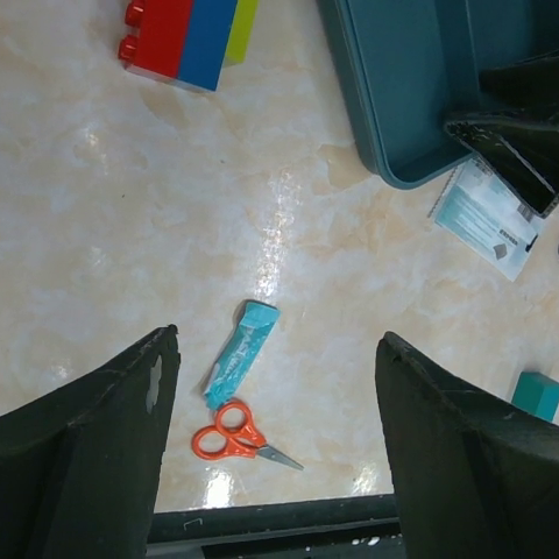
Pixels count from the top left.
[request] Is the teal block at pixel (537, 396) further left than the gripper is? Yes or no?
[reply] No.
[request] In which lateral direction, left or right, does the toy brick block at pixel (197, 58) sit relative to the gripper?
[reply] Going by the photo, left.
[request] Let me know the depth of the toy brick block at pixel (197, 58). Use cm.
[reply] 22.5 cm from the camera.
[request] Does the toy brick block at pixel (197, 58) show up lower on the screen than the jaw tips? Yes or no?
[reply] No.
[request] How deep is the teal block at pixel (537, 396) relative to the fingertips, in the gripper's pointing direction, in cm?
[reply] Close to 11.1 cm.
